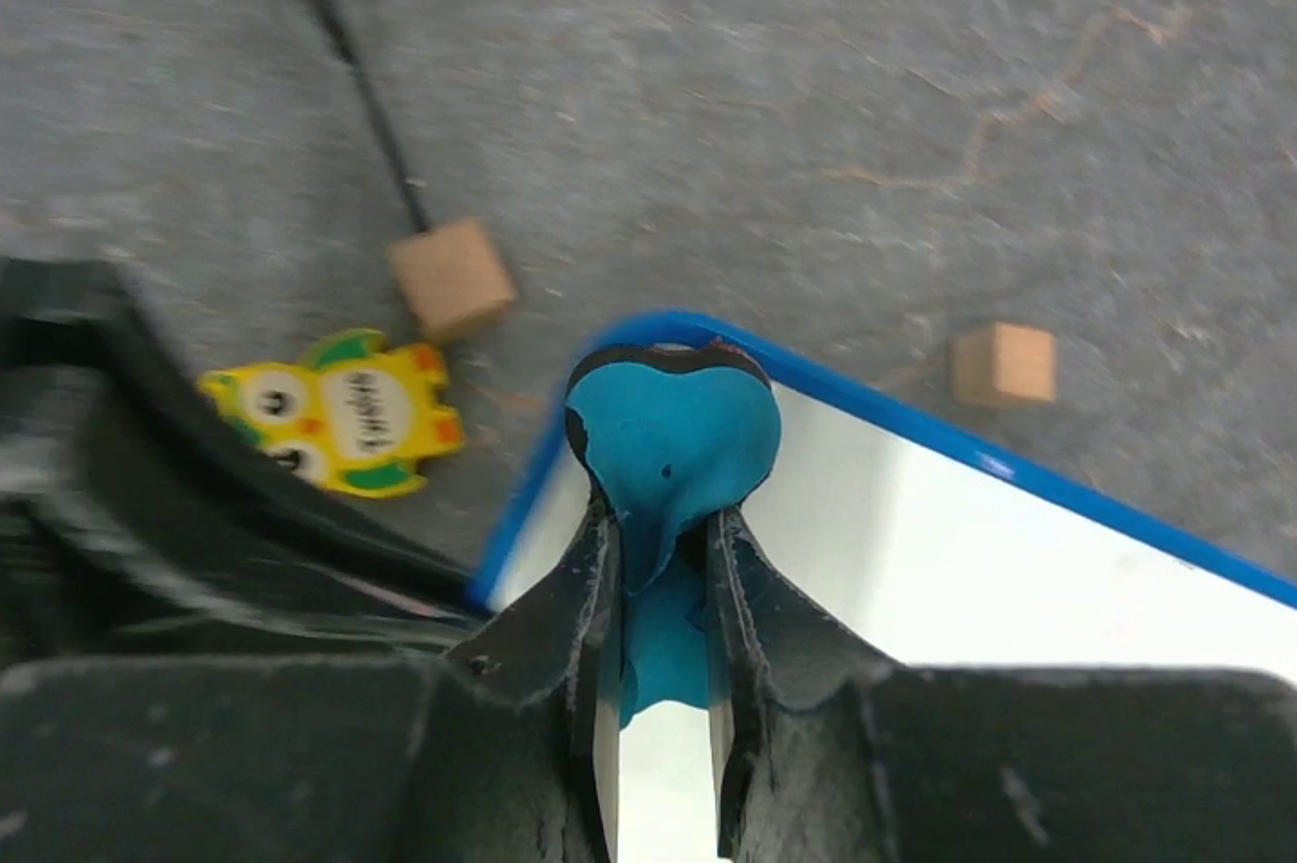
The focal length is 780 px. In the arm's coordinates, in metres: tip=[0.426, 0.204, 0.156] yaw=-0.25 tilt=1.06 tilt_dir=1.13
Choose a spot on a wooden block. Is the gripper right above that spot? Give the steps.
Wooden block: pixel (448, 271)
Going straight down, the gripper lands at: (668, 520)
Offset right in the image ≈ -0.040 m
Offset up in the image ≈ 0.083 m
Image right, in the arm's axes = (cos(yaw), sin(yaw)) = (cos(-0.25), sin(-0.25)) = (0.969, -0.247)
Image up, in the arm's axes = (-sin(yaw), cos(yaw)) = (0.247, 0.969)
Move = offset right * image right + offset up * image up = -0.040 * (0.969, -0.247) + 0.083 * (0.247, 0.969) = (-0.018, 0.090) m
New position = tip + move = (0.426, 0.204) + (-0.018, 0.090) = (0.408, 0.294) m
Length of the move = sqrt((-0.018)^2 + 0.090^2) = 0.092 m
Lined up (within 0.02 m)? 0.092 >= 0.02, so no
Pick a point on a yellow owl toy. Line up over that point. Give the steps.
Yellow owl toy: pixel (344, 416)
Going straight down, the gripper lands at: (668, 520)
Offset right in the image ≈ -0.069 m
Offset up in the image ≈ 0.036 m
Image right, in the arm's axes = (cos(yaw), sin(yaw)) = (cos(-0.25), sin(-0.25)) = (0.969, -0.247)
Image up, in the arm's axes = (-sin(yaw), cos(yaw)) = (0.247, 0.969)
Move = offset right * image right + offset up * image up = -0.069 * (0.969, -0.247) + 0.036 * (0.247, 0.969) = (-0.058, 0.052) m
New position = tip + move = (0.426, 0.204) + (-0.058, 0.052) = (0.368, 0.256) m
Length of the move = sqrt((-0.058)^2 + 0.052^2) = 0.078 m
Lined up before the move (within 0.02 m)? 0.078 >= 0.02, so no
